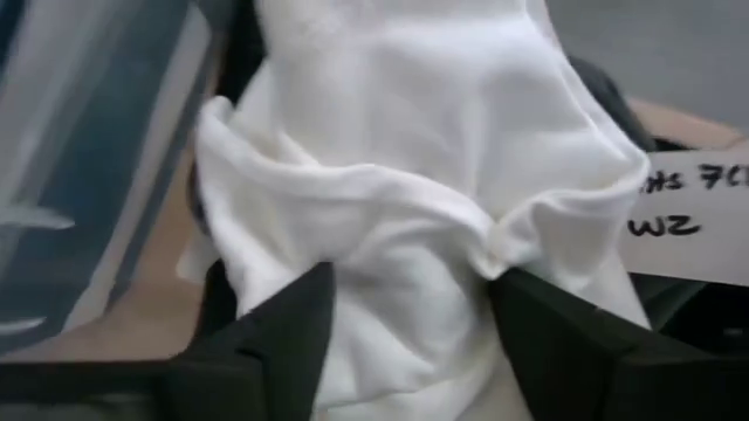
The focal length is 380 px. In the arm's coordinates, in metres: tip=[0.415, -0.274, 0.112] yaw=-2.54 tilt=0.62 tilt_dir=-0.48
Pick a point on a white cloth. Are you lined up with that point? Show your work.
White cloth: pixel (398, 222)
Where the gripper would land if lowered straight down: (418, 276)
Gap right in the image ≈ -0.003 m
Gap up in the image ≈ 0.014 m
Image right, in the arm's axes = (cos(yaw), sin(yaw)) = (cos(-2.54), sin(-2.54)) = (-0.824, -0.566)
Image up, in the arm's axes = (-sin(yaw), cos(yaw)) = (0.566, -0.824)
Move = gap right × image right + gap up × image up = -0.003 × (-0.824, -0.566) + 0.014 × (0.566, -0.824) = (0.010, -0.010) m
Goal = tip + move = (0.415, -0.274) + (0.010, -0.010) = (0.425, -0.284) m
Distance to move = √(0.010² + (-0.010)²) = 0.014 m
Lined up (within 0.02 m)? 0.014 < 0.02, so yes
